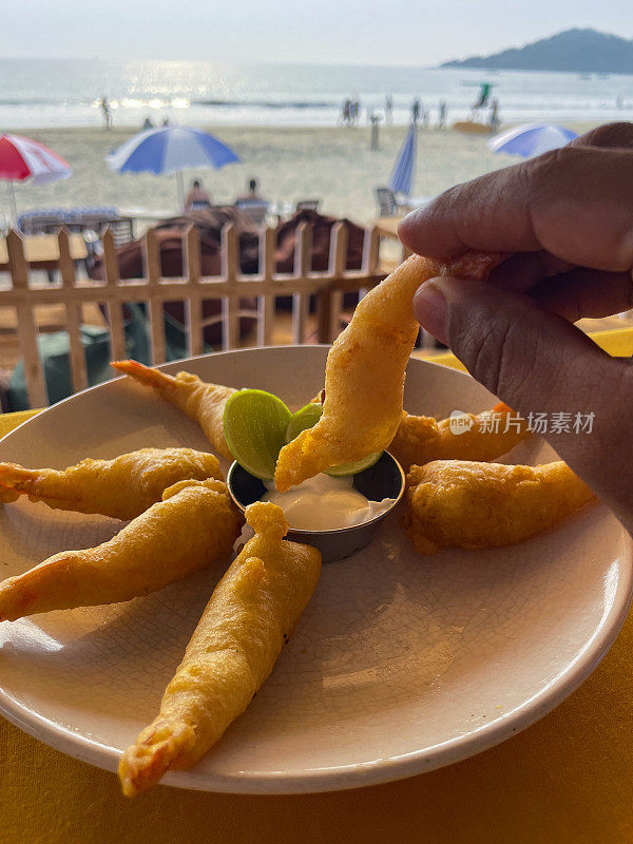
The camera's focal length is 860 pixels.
For this image, determine the depth of the metal dipping bowl near <341, 536>. (Unit: inches) No need to be exact. Answer: 12
